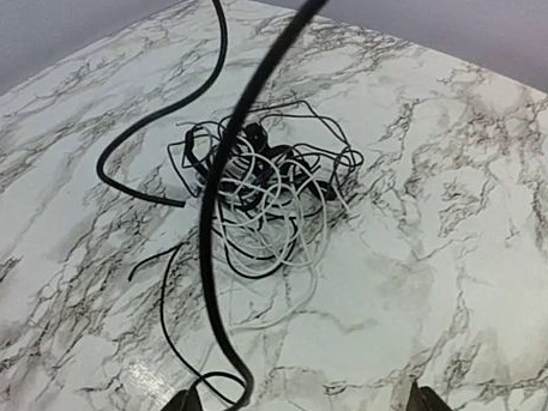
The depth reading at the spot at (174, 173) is 352 mm.
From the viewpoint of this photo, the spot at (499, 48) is 508 mm away.
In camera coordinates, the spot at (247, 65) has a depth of 489 mm.
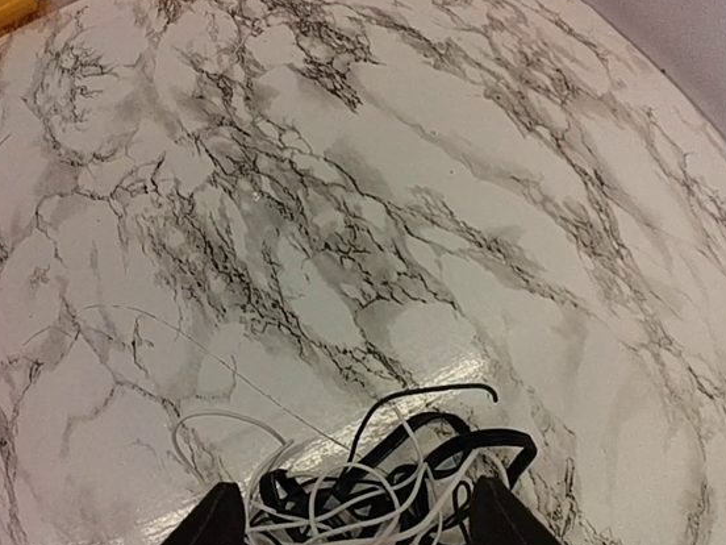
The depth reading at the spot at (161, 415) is 208 mm.
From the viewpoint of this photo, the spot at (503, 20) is 363 mm away.
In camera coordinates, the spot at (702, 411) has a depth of 221 mm.
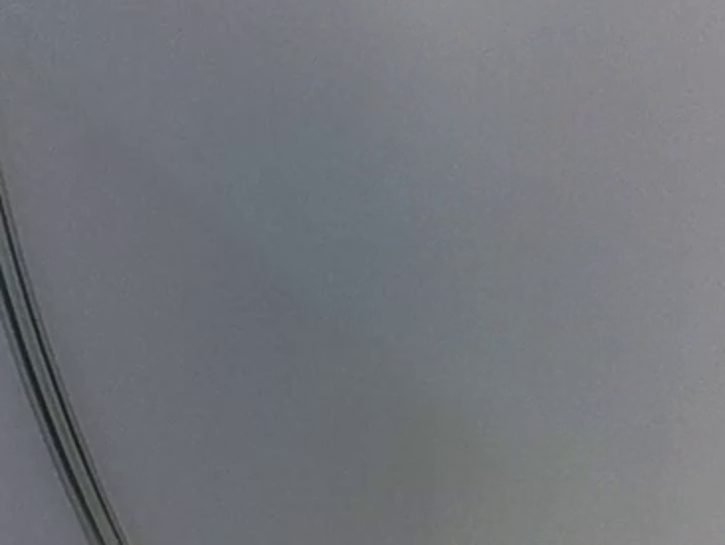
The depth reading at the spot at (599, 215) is 589 mm.
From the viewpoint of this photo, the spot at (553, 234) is 595 mm away.
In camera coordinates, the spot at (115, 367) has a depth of 641 mm.
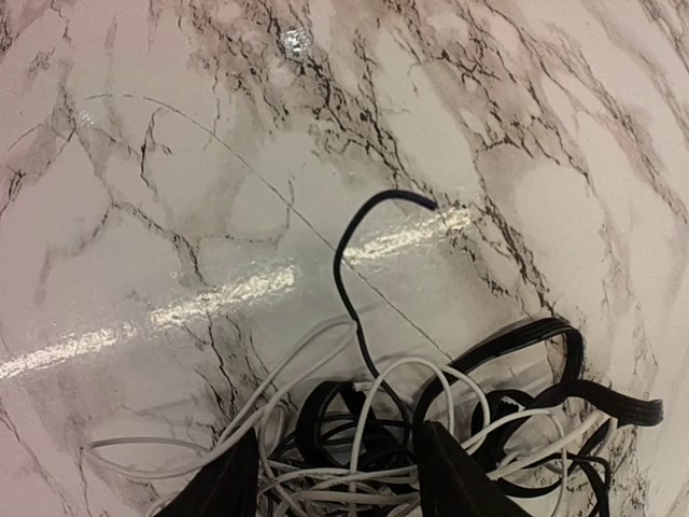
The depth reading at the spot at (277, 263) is 121 mm.
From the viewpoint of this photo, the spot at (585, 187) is 128 mm away.
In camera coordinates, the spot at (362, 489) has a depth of 114 mm.
